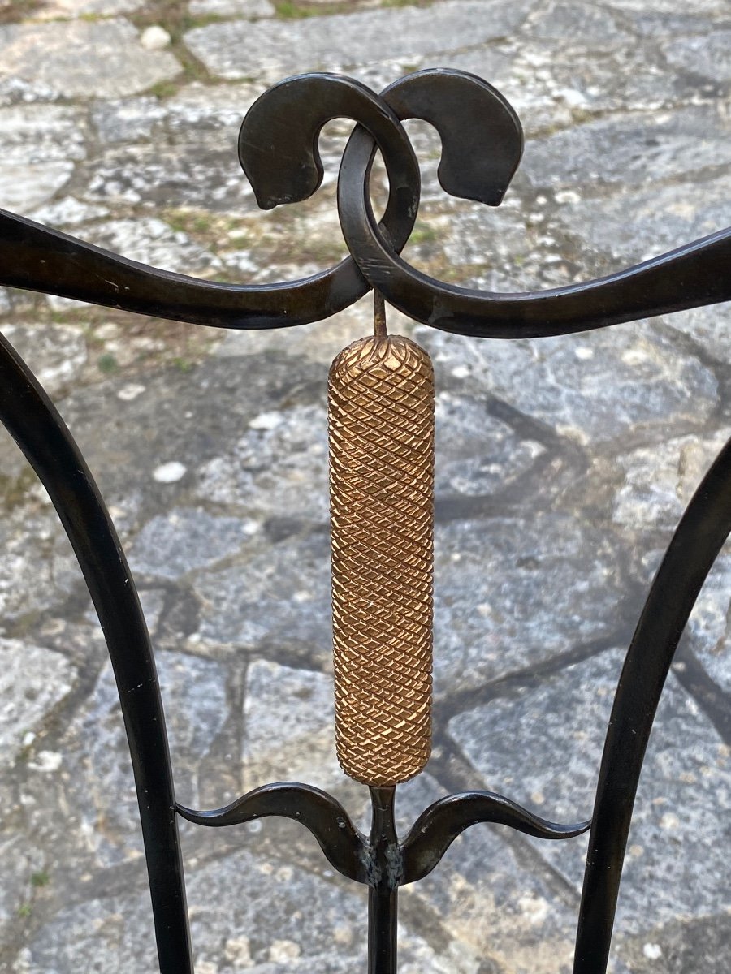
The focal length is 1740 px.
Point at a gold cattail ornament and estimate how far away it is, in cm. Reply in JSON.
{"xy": [382, 552], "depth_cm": 58.8}
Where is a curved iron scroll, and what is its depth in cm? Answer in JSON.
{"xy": [369, 851], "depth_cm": 65.9}
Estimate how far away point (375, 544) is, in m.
0.59
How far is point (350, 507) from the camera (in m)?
0.58
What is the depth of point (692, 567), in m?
0.59
